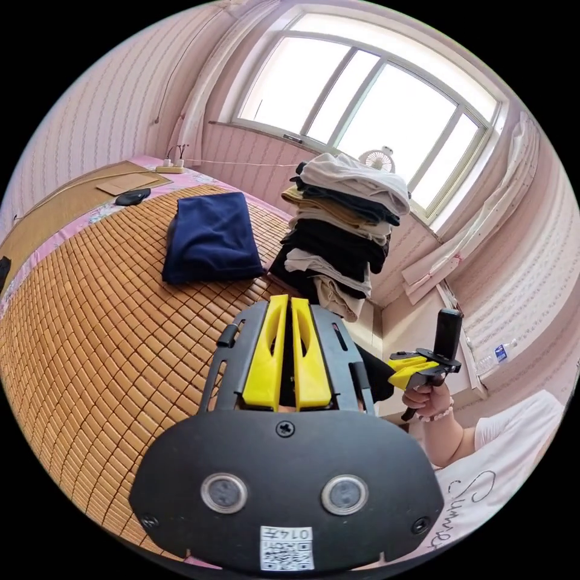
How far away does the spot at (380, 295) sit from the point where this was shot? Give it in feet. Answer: 6.0 ft
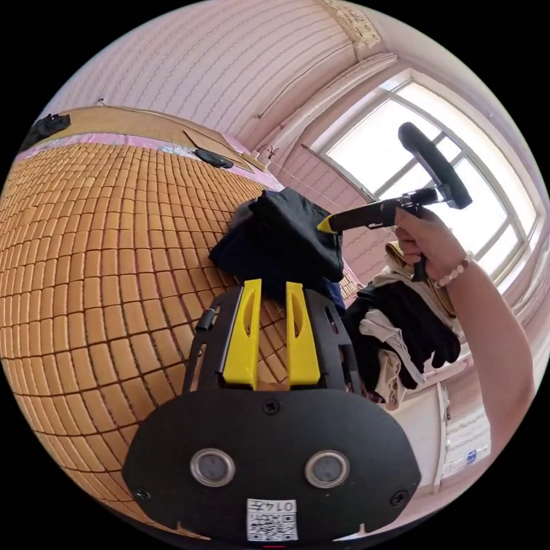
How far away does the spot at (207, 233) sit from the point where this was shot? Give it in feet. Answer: 1.1 ft
